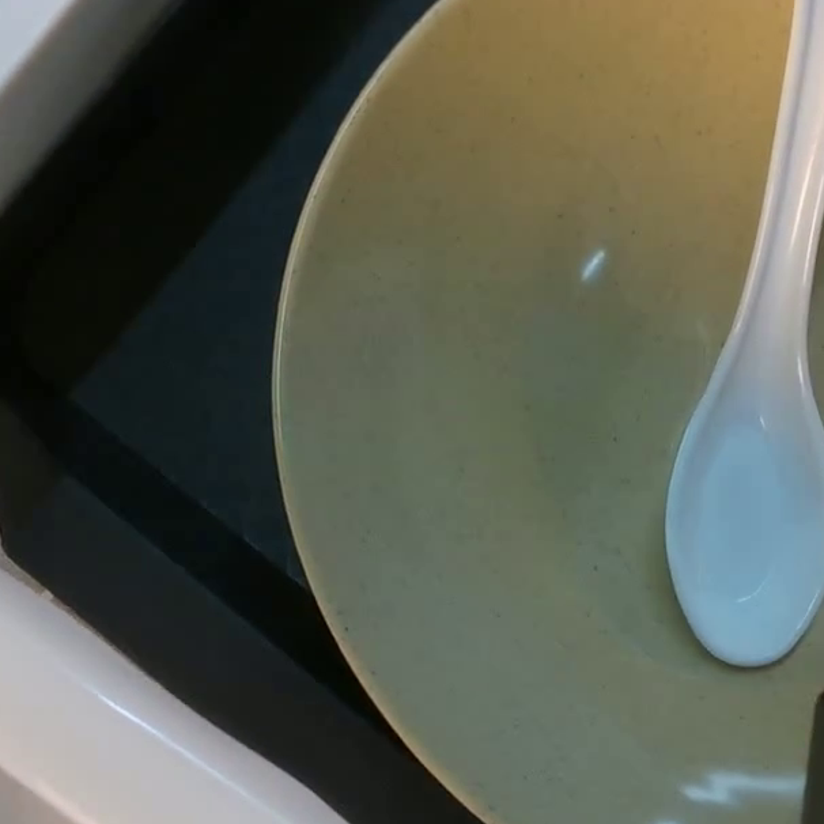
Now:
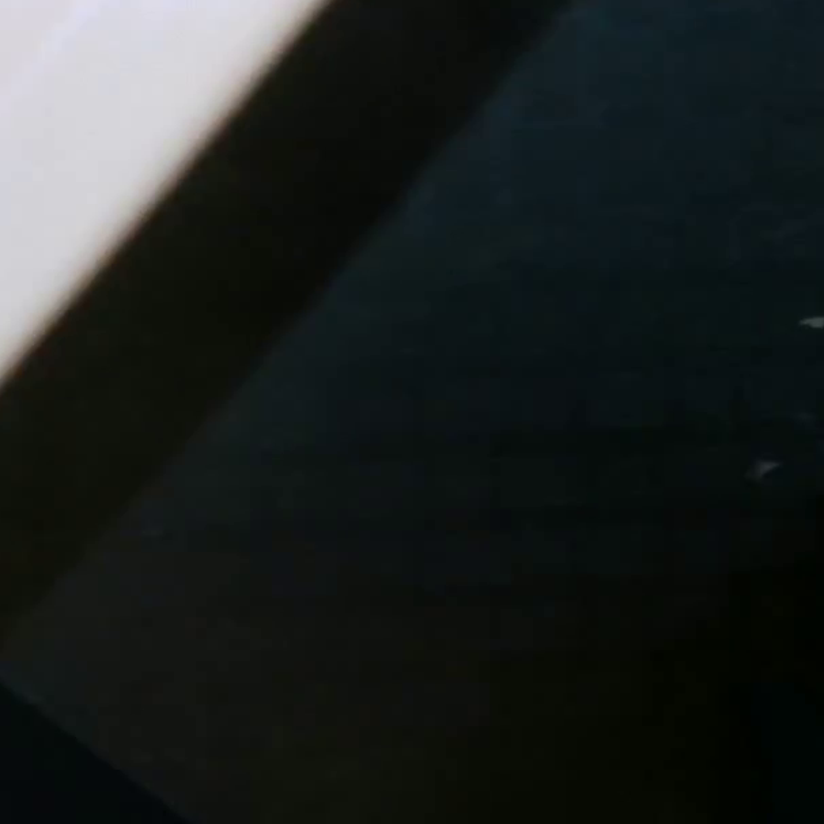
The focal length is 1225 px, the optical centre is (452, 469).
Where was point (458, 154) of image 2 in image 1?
[297, 143]
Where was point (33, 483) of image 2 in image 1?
[112, 298]
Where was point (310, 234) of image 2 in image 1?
[234, 182]
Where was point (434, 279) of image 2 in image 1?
[288, 196]
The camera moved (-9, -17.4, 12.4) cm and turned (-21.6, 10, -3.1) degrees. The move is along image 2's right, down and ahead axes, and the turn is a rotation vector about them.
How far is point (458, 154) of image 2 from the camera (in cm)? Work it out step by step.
Match in image 1: (297, 143)
Lens distortion: small
Corrected for the turn = (297, 143) rotated by (21.6, -10, 3.1) degrees = (50, -486)
Parallax in y = -486 - 154 = -640 px
Pixels from centre = -486 - 469 = -955 px
Depth = (focal length * move down - pixels from centre * move ahead) / parallax = (1225 * (-17.4) - (-955) * 12.4) / (-640) = (-21315 - (-11842)) / (-640) = -9473 / (-640) = 14.8 cm
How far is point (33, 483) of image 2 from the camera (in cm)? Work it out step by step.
Match in image 1: (112, 298)
Lens distortion: small
Corrected for the turn = (112, 298) rotated by (21.6, -10, 3.1) degrees = (-180, -292)
Parallax in y = -292 - 483 = -775 px
Pixels from centre = -292 - 469 = -761 px
Depth = (focal length * move down - pixels from centre * move ahead) / parallax = (1225 * (-17.4) - (-761) * 12.4) / (-775) = (-21315 - (-9436.4)) / (-775) = -11878.6 / (-775) = 15.3 cm
